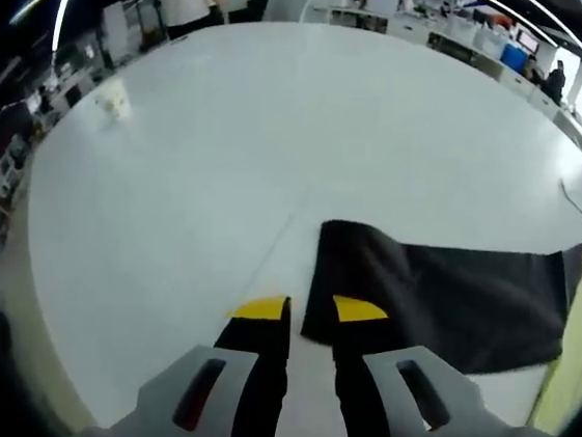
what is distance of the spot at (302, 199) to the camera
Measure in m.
roughly 0.180 m
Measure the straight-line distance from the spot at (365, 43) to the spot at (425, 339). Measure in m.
roughly 0.700 m
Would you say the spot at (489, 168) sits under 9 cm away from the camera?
nope
